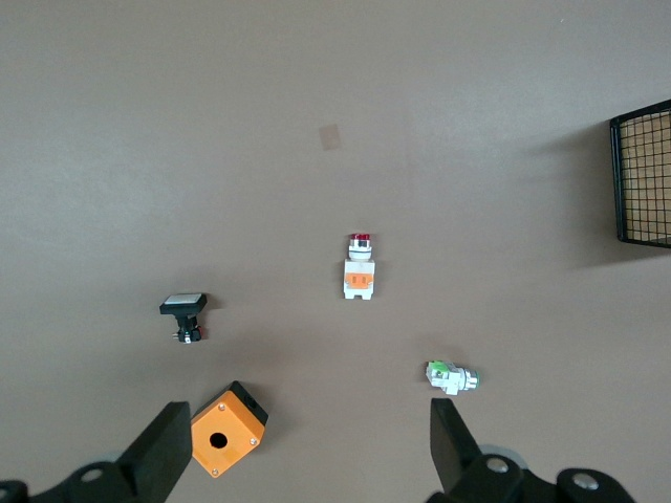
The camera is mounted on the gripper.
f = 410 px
how much do i slide the jaws over and up or down so they're lined up on the orange box near (229, 427)
Roughly is fine. Spell it out. -> Left: twelve centimetres, then down: eighteen centimetres.
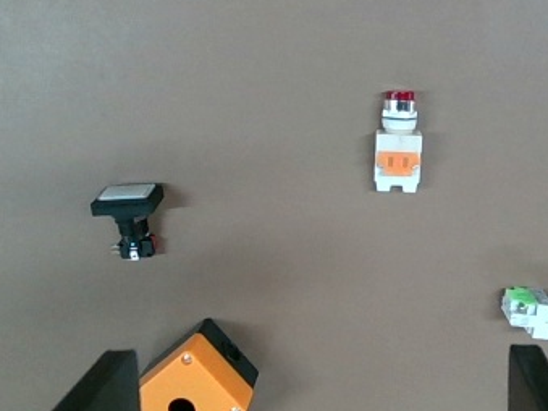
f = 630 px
how much do i slide the jaws over and up or down so they're lined up on the orange box near (198, 389)
Roughly is fine. Spell it out. -> Left: twelve centimetres, then down: eighteen centimetres.
